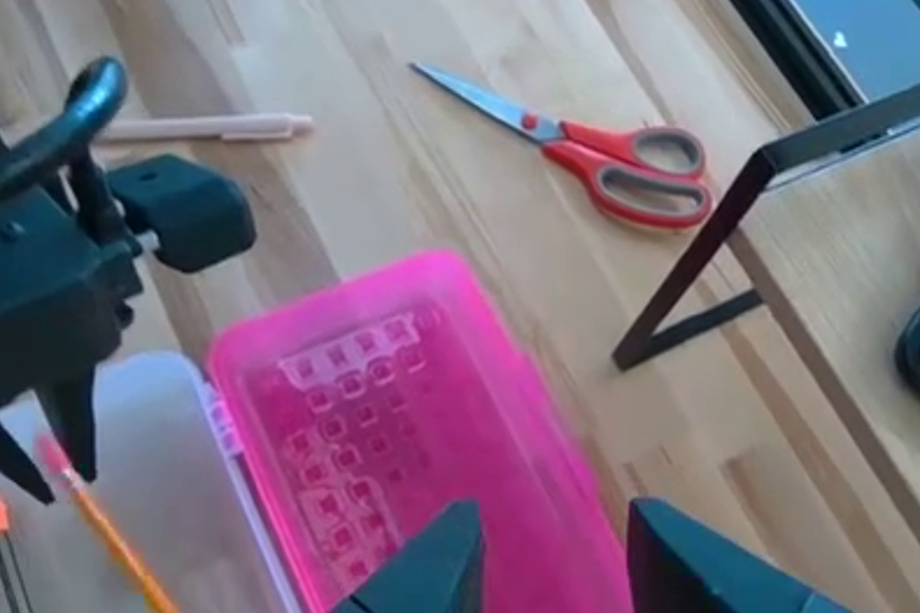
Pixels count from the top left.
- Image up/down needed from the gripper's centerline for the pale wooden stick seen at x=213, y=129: up
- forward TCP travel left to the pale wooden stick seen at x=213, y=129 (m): 0.346
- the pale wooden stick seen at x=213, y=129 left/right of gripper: left
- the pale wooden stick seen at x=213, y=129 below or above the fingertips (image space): above
